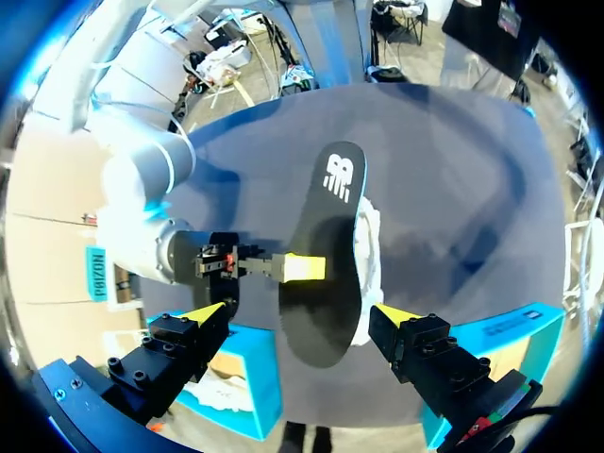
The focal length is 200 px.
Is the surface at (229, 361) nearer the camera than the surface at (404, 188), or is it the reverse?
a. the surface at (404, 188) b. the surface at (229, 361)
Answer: a.
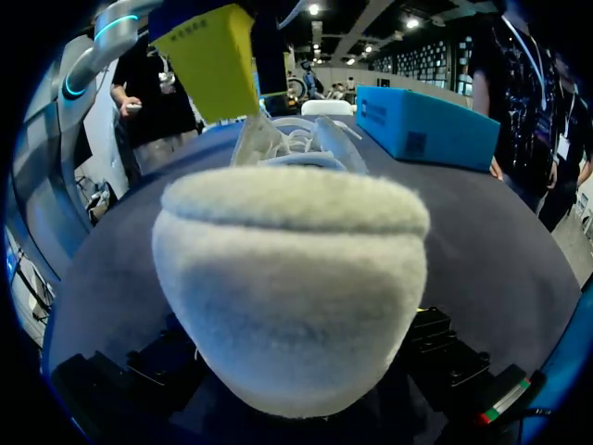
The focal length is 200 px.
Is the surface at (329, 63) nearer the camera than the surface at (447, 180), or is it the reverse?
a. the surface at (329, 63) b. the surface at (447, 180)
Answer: b.
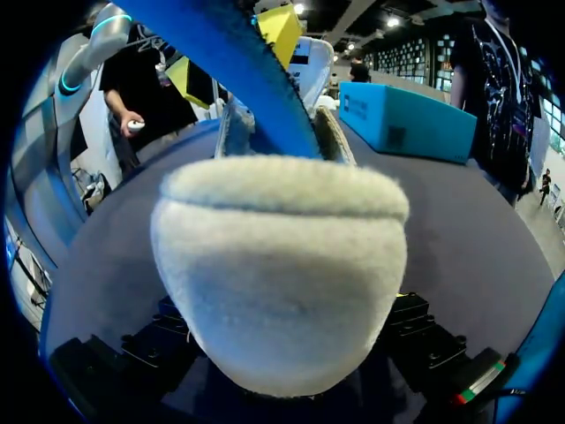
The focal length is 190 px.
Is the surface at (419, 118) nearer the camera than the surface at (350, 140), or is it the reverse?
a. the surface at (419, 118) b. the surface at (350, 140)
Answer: a.
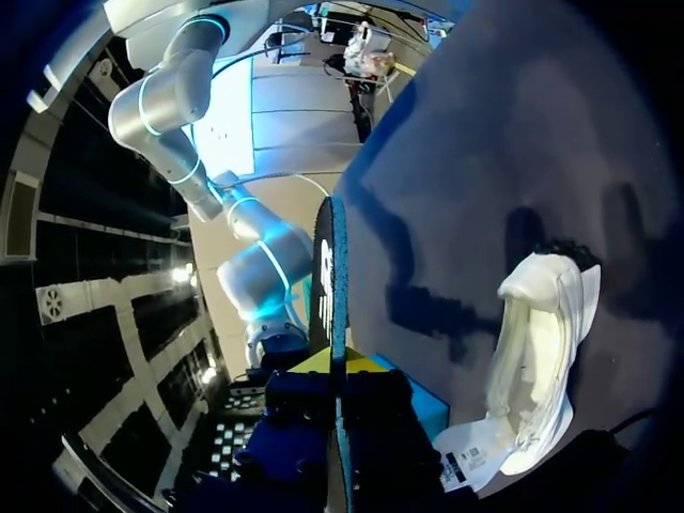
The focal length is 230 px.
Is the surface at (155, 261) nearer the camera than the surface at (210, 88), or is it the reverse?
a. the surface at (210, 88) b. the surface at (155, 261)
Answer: a.
